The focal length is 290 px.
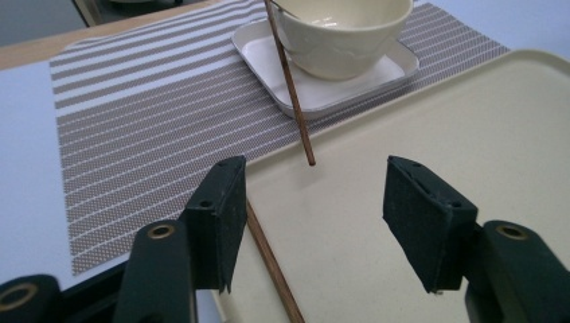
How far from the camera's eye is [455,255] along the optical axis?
0.071 metres

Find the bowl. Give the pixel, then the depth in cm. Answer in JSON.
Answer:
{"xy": [343, 34], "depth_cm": 21.4}

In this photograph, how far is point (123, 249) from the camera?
0.594 ft

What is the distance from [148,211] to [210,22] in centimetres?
25.3

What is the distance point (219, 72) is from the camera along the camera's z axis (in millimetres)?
290

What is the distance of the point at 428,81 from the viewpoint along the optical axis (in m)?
0.284

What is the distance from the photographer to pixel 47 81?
281 millimetres

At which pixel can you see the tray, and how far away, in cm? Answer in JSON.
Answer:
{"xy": [471, 141], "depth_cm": 23.4}

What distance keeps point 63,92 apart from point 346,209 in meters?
0.278

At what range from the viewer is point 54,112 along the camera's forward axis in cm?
25.5

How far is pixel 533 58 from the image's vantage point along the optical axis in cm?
29.6

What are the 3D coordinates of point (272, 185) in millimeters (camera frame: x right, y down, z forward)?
(-10, 17, 207)

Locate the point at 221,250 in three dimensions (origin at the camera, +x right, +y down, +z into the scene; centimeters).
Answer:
(-1.6, 2.2, 7.3)

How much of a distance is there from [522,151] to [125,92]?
344mm

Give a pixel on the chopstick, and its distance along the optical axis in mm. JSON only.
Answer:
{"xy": [269, 259], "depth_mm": 169}

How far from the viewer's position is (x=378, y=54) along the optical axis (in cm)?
24.6

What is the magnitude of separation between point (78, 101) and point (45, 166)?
7.3 cm

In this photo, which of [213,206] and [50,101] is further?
[50,101]

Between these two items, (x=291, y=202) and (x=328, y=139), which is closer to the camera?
(x=291, y=202)
